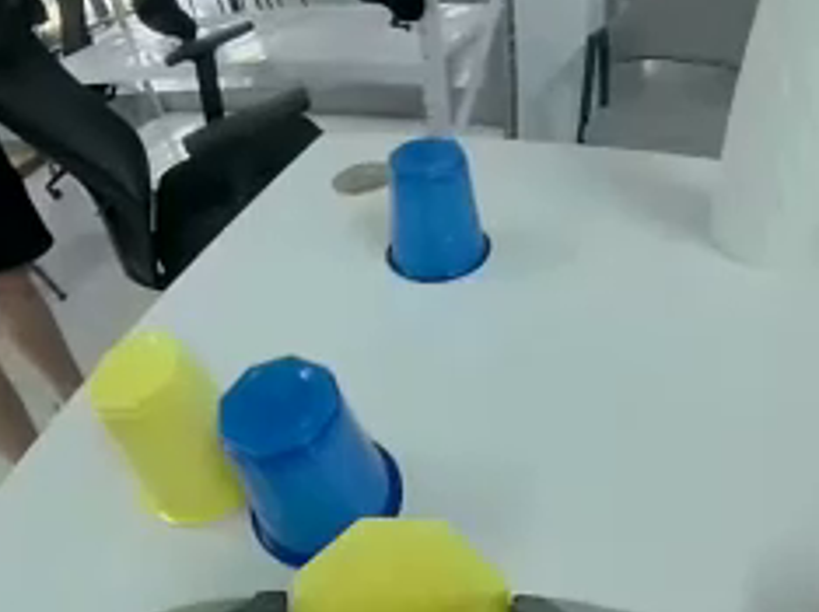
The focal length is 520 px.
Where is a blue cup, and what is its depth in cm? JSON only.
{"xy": [309, 470], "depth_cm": 18.9}
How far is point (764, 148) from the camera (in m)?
0.27
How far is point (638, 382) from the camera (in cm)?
26.6
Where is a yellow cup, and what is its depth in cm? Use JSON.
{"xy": [155, 396], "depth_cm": 20.6}
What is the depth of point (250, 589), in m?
0.22
